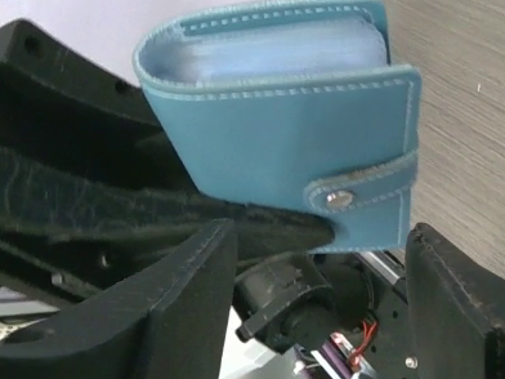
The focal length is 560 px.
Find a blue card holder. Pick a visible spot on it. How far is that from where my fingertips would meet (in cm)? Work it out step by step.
Where the fingertips would meet: pixel (316, 236), depth ≈ 14.9 cm
Blue card holder: pixel (280, 93), depth ≈ 14.5 cm
Forward = object depth - fingertip depth = 14.5 - 14.9 = -0.4 cm
Right of the fingertips ≈ -0.9 cm
Down from the fingertips ≈ -3.7 cm
Straight-line distance = √(forward² + right² + down²) = √((-0.4)² + (-0.9)² + (-3.7)²) = 3.8 cm
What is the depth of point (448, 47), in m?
0.496
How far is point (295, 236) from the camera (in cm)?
19.9
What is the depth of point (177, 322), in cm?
9.0
